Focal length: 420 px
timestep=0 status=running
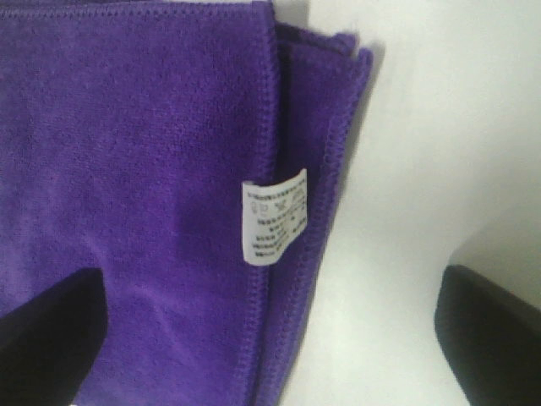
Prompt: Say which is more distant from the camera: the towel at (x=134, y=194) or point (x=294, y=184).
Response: towel at (x=134, y=194)

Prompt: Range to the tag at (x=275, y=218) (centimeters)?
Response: 12.7

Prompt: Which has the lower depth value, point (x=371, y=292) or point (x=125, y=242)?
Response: point (x=371, y=292)

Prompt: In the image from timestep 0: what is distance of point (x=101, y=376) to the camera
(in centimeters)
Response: 18.9

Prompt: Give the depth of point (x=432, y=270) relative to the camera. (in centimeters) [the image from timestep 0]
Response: 13.2

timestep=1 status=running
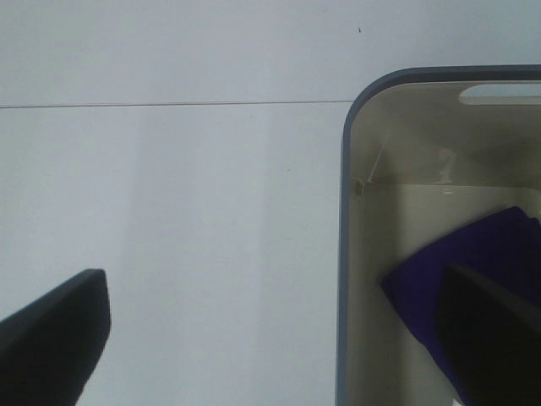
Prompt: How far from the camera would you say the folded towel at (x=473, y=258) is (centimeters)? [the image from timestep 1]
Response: 43.4

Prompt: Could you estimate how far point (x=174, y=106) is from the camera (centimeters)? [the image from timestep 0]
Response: 14.7

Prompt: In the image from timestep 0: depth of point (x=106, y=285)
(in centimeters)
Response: 17.7

